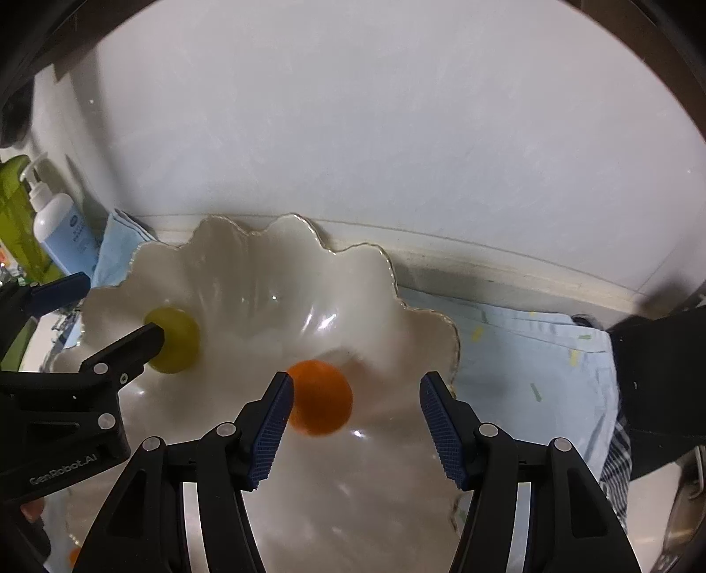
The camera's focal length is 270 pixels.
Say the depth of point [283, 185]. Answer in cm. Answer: 16.6 cm
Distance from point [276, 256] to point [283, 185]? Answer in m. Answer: 0.049 m
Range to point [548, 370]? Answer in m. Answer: 0.174 m
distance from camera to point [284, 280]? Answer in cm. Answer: 18.2 cm
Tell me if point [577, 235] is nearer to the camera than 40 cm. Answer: yes
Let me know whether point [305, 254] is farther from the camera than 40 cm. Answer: no
